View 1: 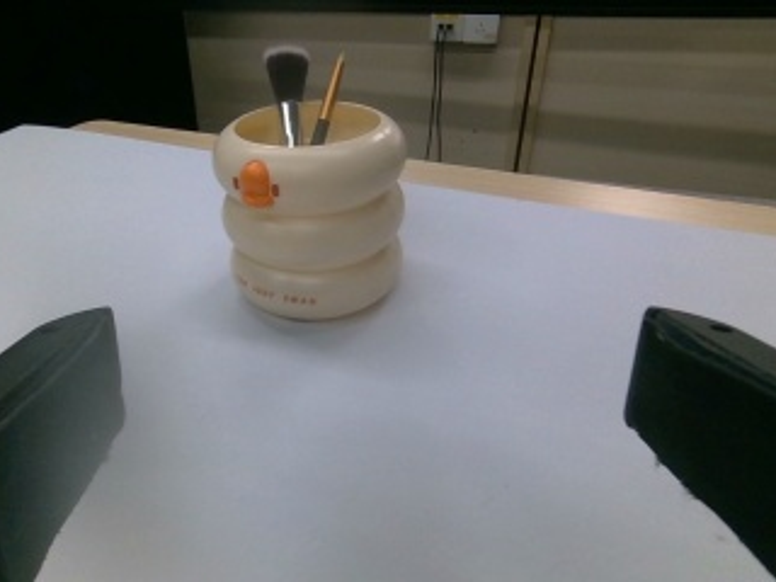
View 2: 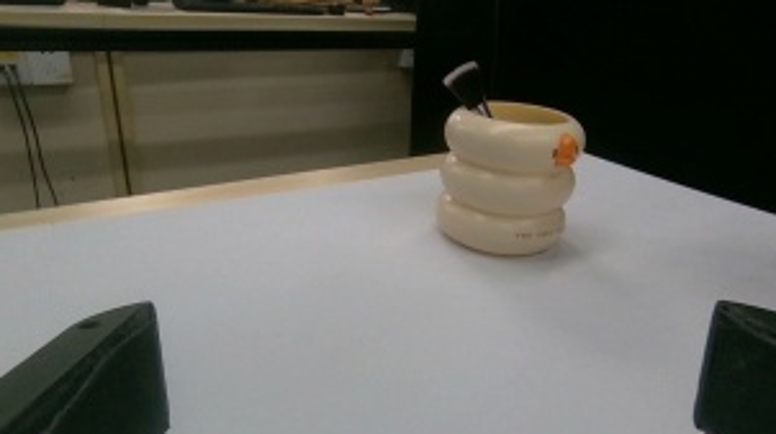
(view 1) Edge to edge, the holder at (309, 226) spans 3.7 inches.
